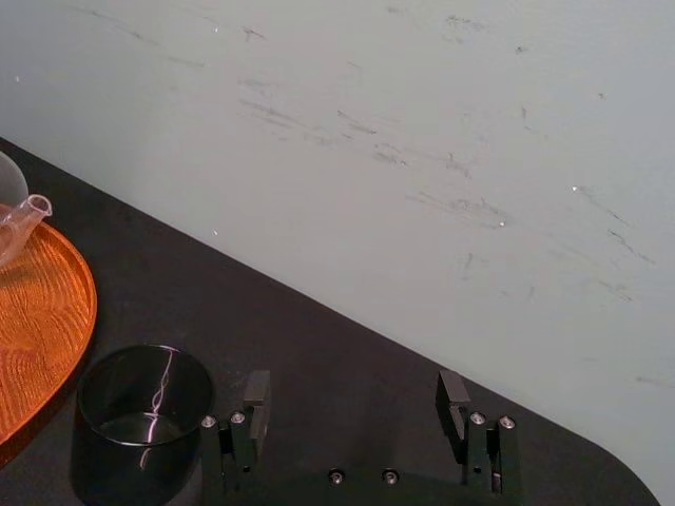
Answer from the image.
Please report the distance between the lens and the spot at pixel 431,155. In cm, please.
36.3 cm

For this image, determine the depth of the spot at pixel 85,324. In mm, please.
302 mm

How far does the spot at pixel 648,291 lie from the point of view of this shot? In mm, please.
352 mm

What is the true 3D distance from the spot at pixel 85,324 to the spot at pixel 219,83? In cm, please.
24.8 cm

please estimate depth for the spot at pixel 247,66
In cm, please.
38.4 cm

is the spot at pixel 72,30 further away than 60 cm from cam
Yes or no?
no

